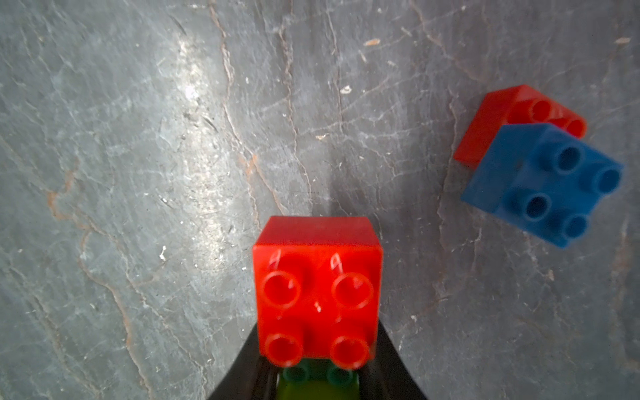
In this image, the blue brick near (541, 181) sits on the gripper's right.
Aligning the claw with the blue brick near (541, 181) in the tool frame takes 7.6 centimeters right and 5.8 centimeters up.
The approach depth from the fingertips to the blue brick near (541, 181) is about 0.8 centimeters.
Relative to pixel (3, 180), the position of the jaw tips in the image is lower.
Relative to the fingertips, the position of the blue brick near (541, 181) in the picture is higher.
